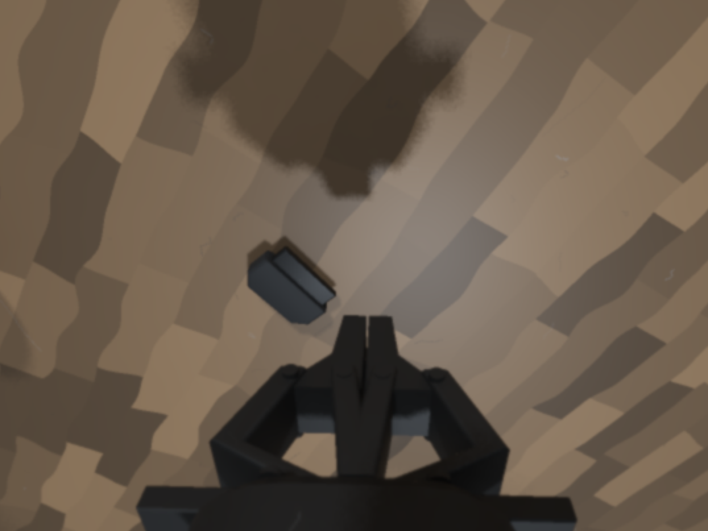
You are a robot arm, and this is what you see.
distance from camera to the surface at [104, 388]?
269 millimetres
Could you estimate how far the plug at [289, 286] is from the camera?
216 millimetres
Which has the lower depth value, the surface at [413, 94] or the surface at [302, 315]?
the surface at [413, 94]
I'm trying to figure out if the surface at [245, 378] or the surface at [62, 142] is closer to the camera. Which?
the surface at [62, 142]
Is the surface at [600, 69] nearer to the camera than the surface at [677, 381], or the other way round?
the surface at [600, 69]
How far would I have to move to get from the surface at [413, 94] to the plug at [289, 286] in a straight line?
99 millimetres
